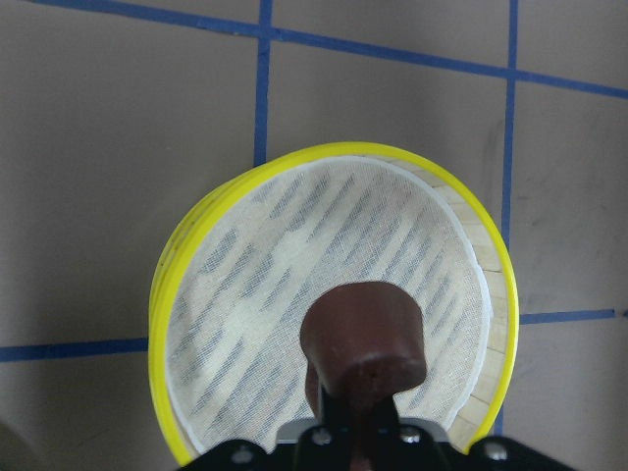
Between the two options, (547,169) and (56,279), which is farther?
(547,169)

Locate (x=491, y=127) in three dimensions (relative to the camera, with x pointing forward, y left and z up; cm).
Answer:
(42.5, -16.2, 10.1)

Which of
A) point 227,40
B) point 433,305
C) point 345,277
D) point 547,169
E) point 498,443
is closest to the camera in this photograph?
point 498,443

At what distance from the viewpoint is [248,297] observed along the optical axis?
265 mm

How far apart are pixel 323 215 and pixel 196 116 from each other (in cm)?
13.2

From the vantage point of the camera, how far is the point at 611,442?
0.495 meters

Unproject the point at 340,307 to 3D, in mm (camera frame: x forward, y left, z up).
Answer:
(145, -7, -23)

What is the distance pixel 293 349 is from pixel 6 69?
0.260m

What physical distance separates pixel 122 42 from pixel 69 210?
0.402 ft

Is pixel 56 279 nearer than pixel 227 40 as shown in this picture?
Yes

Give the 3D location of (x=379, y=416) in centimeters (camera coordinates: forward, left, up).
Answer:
(12.8, -1.7, -5.1)

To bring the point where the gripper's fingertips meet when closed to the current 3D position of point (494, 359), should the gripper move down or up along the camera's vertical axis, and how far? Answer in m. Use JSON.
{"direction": "down", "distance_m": 0.023}

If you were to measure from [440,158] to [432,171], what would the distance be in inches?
5.80

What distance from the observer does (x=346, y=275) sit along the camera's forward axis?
11.30 inches

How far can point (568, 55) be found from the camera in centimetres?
45.4

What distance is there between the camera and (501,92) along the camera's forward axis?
16.85 inches

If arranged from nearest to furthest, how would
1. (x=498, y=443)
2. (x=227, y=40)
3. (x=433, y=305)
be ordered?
(x=498, y=443) < (x=433, y=305) < (x=227, y=40)

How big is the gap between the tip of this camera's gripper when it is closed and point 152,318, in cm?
11.1

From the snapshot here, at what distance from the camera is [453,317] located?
31.1 centimetres

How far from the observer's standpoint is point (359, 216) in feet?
0.942

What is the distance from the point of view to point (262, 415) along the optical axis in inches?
10.63

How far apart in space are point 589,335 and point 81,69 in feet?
1.724

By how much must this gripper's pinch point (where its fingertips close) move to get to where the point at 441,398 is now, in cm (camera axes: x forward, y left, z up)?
(14.6, -7.1, -5.3)

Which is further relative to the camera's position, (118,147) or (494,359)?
(118,147)

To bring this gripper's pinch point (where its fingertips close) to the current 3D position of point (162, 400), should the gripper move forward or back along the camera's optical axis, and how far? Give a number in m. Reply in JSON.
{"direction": "forward", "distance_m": 0.058}

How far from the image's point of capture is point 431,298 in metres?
0.306

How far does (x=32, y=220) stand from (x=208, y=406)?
0.567 feet
